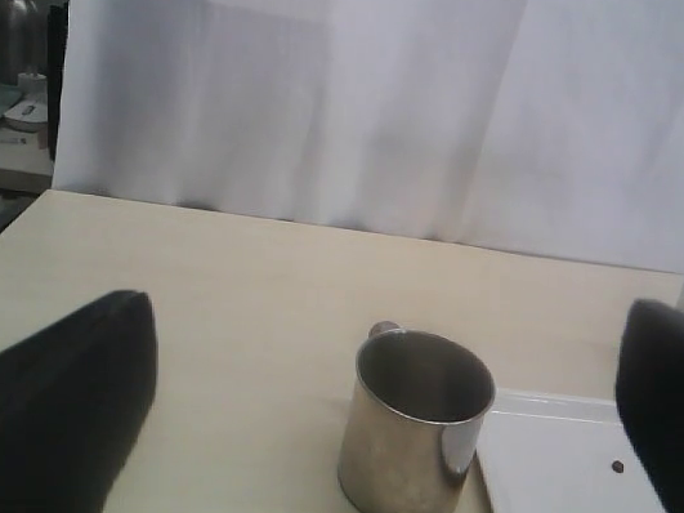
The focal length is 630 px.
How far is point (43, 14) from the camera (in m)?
0.932
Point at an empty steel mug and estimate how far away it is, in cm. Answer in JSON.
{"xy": [416, 428], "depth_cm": 33.1}
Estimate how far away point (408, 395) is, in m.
0.413
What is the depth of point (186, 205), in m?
0.679
